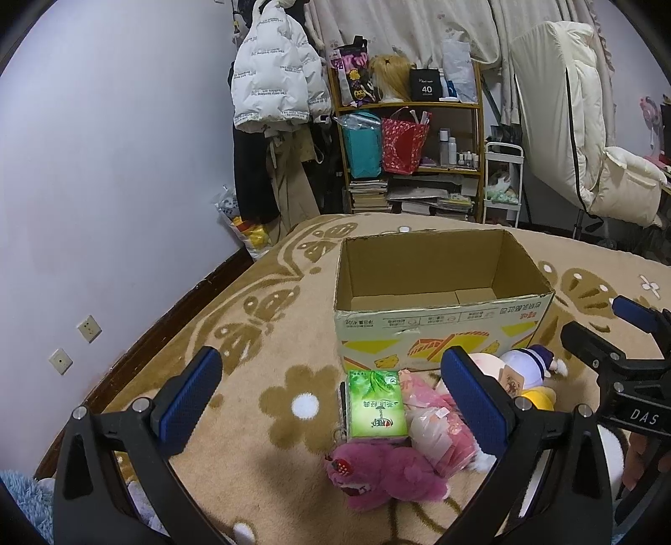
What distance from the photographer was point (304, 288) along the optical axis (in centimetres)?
45.6

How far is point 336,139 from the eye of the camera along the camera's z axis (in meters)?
1.215

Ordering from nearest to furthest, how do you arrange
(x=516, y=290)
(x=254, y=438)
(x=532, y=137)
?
(x=254, y=438) < (x=516, y=290) < (x=532, y=137)

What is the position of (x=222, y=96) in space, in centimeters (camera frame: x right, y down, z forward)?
(-59.5, -95.8, 106.7)

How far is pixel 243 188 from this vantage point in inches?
44.26

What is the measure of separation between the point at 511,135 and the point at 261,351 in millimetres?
1248

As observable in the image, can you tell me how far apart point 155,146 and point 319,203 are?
87.1 cm

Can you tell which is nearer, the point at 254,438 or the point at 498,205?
the point at 254,438

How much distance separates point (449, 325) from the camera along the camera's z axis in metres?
0.233

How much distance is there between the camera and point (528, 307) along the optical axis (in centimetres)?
21.4

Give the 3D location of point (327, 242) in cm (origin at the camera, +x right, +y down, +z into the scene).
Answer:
(-1.1, -7.5, 61.5)

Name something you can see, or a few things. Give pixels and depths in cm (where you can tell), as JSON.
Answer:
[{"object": "pink crinkly bag", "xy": [435, 423], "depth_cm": 19.5}, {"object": "green tissue pack", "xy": [374, 407], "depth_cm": 21.1}, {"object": "cardboard box", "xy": [440, 302]}, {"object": "dark pink bear", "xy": [385, 473], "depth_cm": 16.8}]

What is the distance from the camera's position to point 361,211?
51.21 inches

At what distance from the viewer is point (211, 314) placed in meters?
0.442

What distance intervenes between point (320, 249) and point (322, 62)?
3.126 feet

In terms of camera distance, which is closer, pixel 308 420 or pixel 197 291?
pixel 308 420

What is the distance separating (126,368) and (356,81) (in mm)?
1657

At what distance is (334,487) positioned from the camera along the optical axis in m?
0.186
